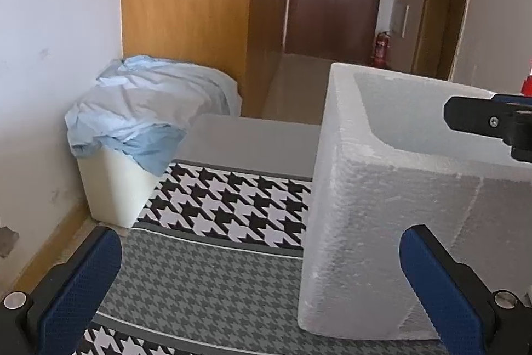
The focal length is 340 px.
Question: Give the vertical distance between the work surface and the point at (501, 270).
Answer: Approximately 9.1 cm.

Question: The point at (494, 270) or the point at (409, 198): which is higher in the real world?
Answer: The point at (409, 198).

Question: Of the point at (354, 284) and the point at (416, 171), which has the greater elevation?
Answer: The point at (416, 171).

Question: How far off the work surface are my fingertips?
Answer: Approximately 15.1 cm.

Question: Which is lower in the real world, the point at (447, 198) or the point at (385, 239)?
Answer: The point at (385, 239).

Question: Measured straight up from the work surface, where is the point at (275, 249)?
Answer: Approximately 0.0 cm.

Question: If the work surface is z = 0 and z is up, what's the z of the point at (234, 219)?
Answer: Approximately 0.0 cm.

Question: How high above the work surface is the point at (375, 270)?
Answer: Approximately 9.5 cm.

